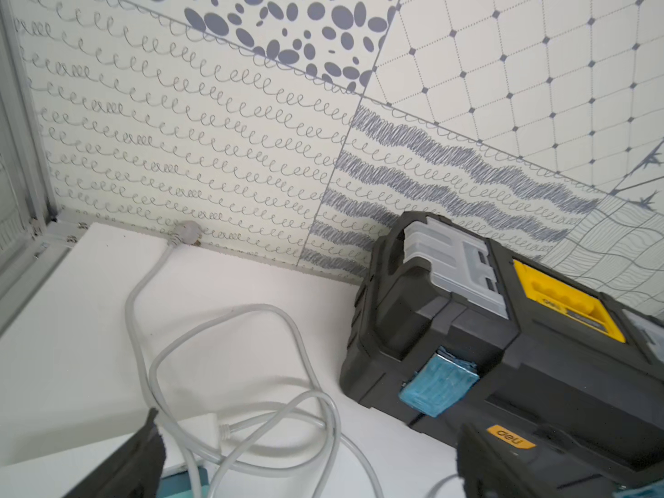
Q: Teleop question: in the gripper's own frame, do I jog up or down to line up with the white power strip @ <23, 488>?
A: In the gripper's frame, the vertical direction toward the white power strip @ <23, 488> is down.
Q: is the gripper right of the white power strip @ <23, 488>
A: yes
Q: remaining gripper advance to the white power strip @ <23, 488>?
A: Along the tool axis, the white power strip @ <23, 488> sits beyond the tool tip by 0.061 metres.
